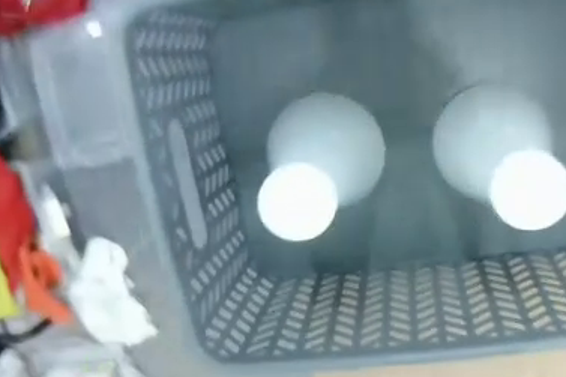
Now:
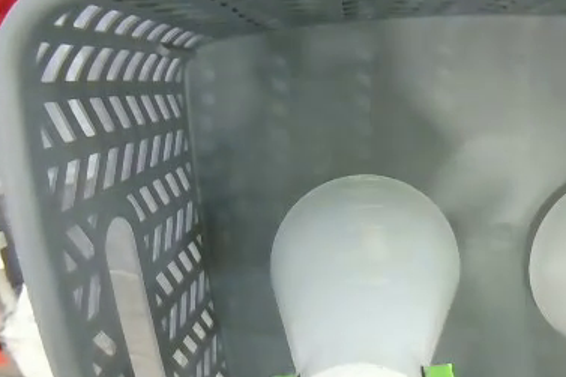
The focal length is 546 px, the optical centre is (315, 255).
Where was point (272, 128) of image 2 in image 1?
[265, 73]
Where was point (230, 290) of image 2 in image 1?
[243, 180]
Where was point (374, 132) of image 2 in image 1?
[326, 71]
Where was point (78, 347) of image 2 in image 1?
[154, 177]
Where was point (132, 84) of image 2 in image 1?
[179, 50]
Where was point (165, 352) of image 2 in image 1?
[202, 201]
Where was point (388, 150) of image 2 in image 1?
[335, 82]
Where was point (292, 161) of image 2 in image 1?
[277, 93]
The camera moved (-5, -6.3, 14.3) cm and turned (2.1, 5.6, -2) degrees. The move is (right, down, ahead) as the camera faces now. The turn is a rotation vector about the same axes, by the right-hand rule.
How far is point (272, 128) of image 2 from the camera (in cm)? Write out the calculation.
Same point in image 1: (265, 73)
Lens distortion: too large to triangulate
Estimated depth ≈ 23.6 cm
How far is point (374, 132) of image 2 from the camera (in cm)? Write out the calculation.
Same point in image 1: (326, 71)
Lens distortion: too large to triangulate
Estimated depth ≈ 23.3 cm
